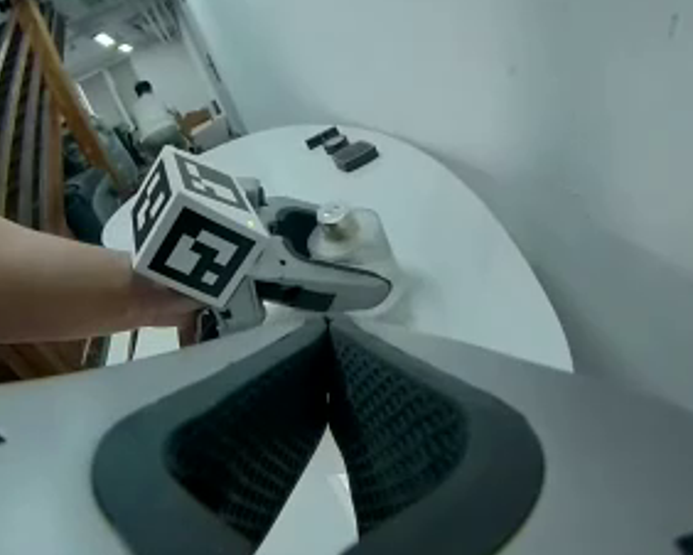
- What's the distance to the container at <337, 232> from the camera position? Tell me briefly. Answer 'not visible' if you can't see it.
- 12.3 in or so.
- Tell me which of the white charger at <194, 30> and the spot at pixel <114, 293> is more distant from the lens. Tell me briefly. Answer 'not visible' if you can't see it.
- not visible
